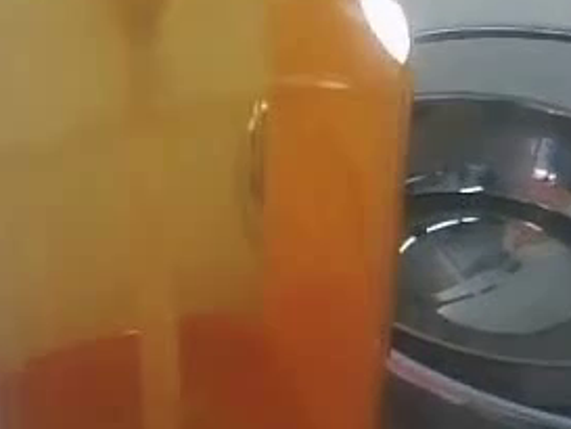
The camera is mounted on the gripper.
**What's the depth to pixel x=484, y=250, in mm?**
365 millimeters

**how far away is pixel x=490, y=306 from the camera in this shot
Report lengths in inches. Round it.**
14 inches

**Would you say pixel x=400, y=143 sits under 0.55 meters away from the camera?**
yes

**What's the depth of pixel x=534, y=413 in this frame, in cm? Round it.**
25 centimeters

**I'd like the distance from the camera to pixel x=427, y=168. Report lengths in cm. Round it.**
39 centimeters

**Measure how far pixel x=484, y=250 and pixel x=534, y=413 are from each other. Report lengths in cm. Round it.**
12 centimeters

